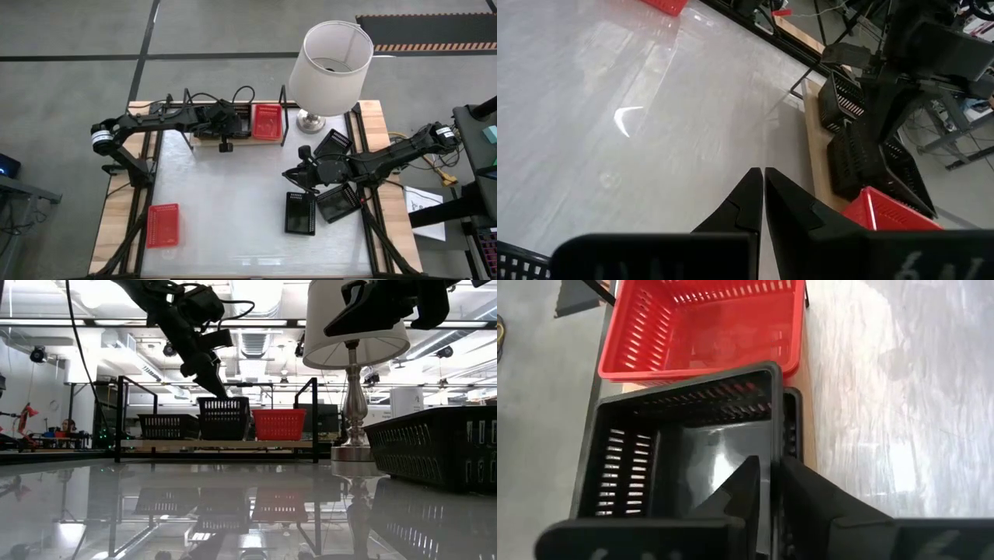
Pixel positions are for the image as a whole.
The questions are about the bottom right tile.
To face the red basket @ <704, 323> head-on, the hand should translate 6.1 cm to the left and 6.4 cm up.
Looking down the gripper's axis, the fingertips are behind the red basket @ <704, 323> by 21.3 cm.
